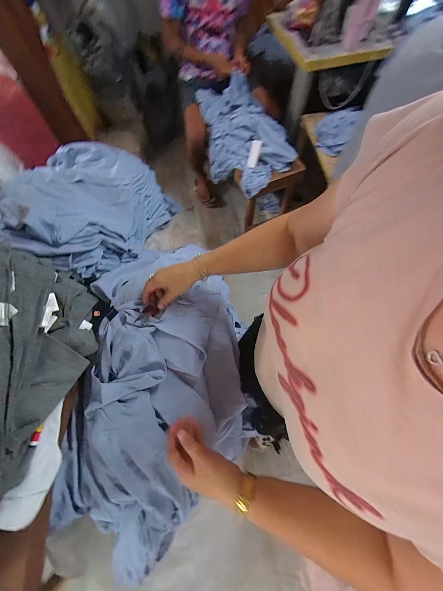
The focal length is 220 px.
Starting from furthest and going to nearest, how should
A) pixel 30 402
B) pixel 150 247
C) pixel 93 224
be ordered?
1. pixel 150 247
2. pixel 93 224
3. pixel 30 402

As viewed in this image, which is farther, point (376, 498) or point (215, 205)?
point (215, 205)

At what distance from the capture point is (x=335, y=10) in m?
1.078

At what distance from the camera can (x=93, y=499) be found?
1.287ft

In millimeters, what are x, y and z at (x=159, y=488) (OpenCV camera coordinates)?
(-101, 313, 364)

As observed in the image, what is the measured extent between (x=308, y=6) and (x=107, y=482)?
206.9 centimetres

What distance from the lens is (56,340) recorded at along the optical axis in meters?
0.400

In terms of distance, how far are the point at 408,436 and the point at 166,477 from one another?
1.196 feet

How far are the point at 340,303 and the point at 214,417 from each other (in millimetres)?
348

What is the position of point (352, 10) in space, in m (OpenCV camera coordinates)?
(0.584, -1.272, 1.004)

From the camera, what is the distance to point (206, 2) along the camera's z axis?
1.067 meters

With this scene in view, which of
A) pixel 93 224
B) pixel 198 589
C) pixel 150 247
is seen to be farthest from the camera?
pixel 150 247

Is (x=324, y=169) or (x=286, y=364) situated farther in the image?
(x=324, y=169)

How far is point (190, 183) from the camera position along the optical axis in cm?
175.3

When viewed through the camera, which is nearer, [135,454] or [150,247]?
[135,454]

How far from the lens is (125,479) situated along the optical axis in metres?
0.373

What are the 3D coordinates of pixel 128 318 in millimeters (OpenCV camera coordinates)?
(-190, 47, 458)

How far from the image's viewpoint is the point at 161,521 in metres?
0.357

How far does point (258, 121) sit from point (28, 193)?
1.074m

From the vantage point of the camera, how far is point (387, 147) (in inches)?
7.20

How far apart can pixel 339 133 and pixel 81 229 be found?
1352 mm

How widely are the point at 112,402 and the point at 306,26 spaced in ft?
6.223

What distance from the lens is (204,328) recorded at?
0.469m
